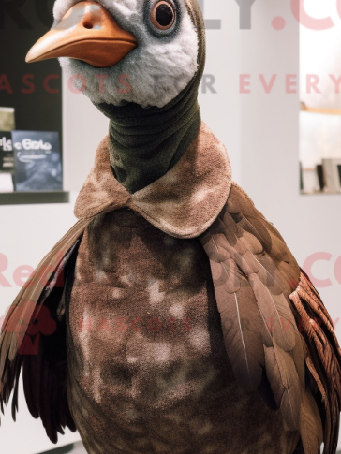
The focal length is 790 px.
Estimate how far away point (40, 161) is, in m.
2.53
